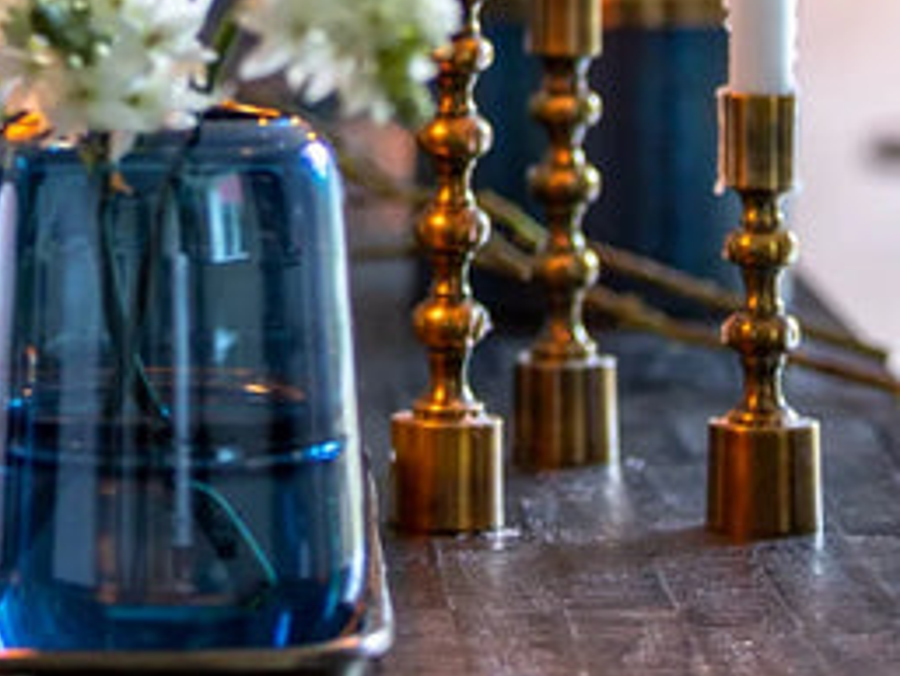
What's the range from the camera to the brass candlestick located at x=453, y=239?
I'd say 1.84 metres.
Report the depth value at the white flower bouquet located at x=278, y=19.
I'd estimate 1.45 metres.
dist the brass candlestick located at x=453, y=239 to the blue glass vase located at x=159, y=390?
I get 0.37 metres.
